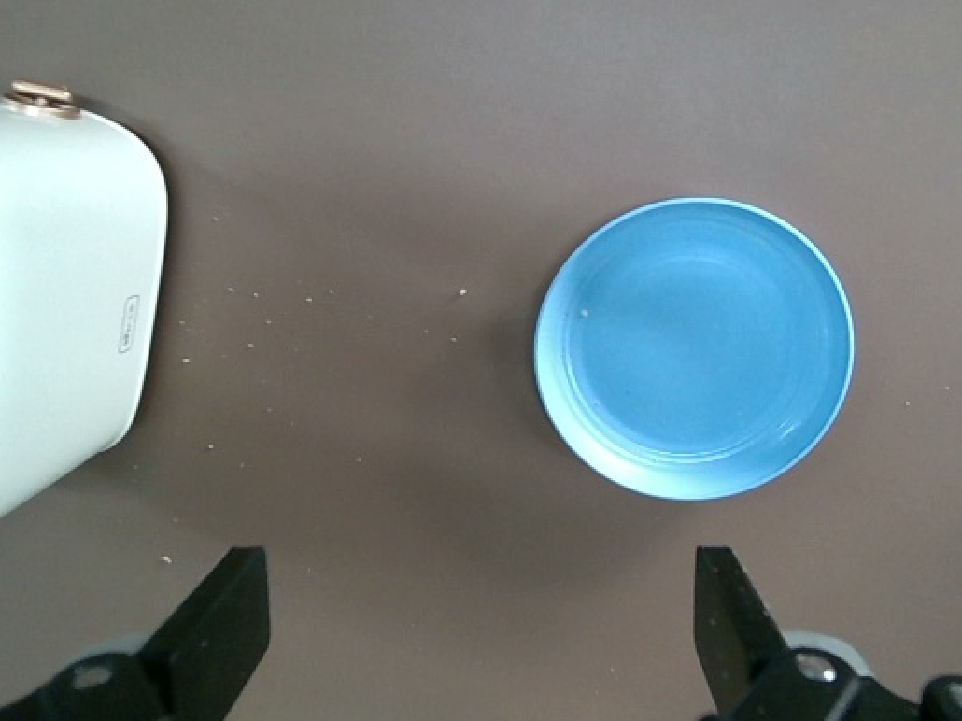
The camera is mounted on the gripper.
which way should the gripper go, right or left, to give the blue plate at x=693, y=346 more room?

Left

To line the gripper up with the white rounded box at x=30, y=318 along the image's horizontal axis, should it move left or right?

Left

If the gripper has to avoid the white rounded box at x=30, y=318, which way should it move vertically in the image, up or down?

Down

